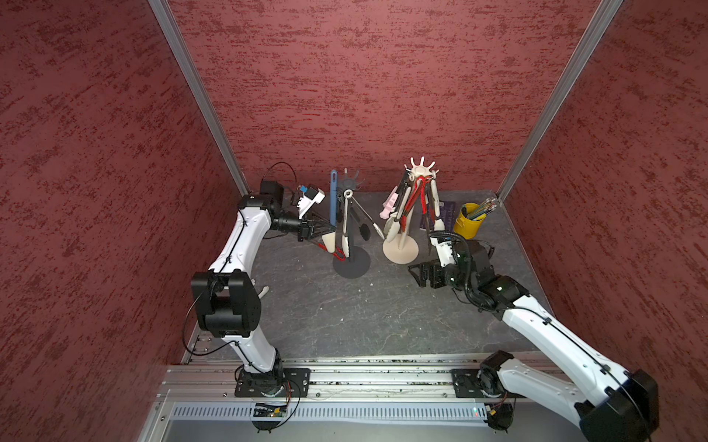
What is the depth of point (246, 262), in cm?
50.7
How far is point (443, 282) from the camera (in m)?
0.685
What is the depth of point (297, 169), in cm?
116.3
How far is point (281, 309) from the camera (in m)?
0.892
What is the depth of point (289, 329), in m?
0.850
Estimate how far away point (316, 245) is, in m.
1.048
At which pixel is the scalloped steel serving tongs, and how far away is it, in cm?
(392, 224), 82.2 cm
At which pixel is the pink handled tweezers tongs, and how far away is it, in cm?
(388, 206), 80.0 cm
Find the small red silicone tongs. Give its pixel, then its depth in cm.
(422, 179), 70.4 cm
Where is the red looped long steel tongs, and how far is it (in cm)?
(425, 181), 71.8 cm
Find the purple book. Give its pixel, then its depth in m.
(448, 210), 1.160 m
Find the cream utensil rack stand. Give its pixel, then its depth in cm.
(400, 249), 103.8 cm
